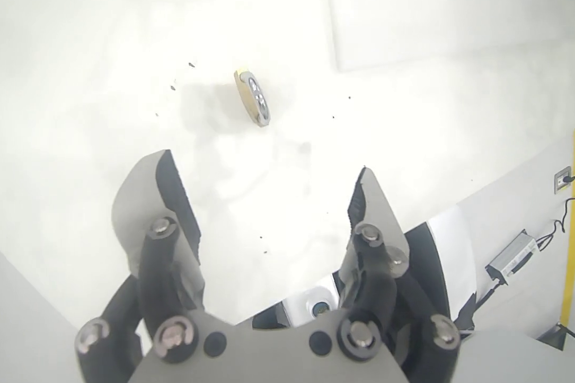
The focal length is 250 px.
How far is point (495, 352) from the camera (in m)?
0.376
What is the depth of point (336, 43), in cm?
21.7
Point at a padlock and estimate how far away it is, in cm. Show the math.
Pixel: (251, 98)
Edges: (241, 69), (264, 126)
Apparent size = sqrt((264 - 241)**2 + (126 - 69)**2) = 61 px
True size ~ 4.4 cm
Depth = focal length * true size / apparent size = 250 * 4.4 / 61 = 18.0 cm
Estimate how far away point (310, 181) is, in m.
0.251
